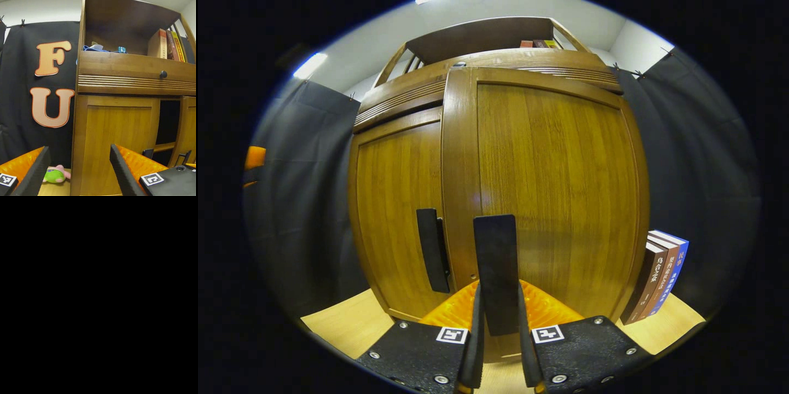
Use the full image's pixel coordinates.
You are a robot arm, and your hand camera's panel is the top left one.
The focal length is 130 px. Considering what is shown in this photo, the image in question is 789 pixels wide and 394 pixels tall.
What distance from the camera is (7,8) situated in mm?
1366

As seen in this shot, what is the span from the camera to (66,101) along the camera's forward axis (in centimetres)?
82.1

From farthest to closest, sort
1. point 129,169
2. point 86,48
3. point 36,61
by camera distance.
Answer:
point 36,61 → point 86,48 → point 129,169

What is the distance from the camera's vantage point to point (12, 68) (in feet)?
2.583

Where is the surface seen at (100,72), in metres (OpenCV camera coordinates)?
(0.008, -0.084, 0.375)

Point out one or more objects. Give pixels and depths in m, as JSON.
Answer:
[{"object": "shoe cabinet", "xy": [139, 79], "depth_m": 0.386}]

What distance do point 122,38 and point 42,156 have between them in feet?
2.917

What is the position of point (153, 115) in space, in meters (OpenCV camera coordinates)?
(0.186, 0.069, 0.396)

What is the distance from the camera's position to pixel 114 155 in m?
0.137

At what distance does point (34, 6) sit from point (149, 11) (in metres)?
1.967

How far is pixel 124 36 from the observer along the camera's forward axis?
0.787 meters

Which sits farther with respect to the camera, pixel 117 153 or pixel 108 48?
pixel 108 48

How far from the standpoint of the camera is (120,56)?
389 mm

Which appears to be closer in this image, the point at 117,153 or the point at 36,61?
the point at 117,153

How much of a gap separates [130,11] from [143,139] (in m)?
0.751

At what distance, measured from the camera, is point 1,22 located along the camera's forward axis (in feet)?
2.236

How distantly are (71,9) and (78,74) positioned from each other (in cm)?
184.0

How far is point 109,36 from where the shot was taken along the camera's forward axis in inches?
30.67
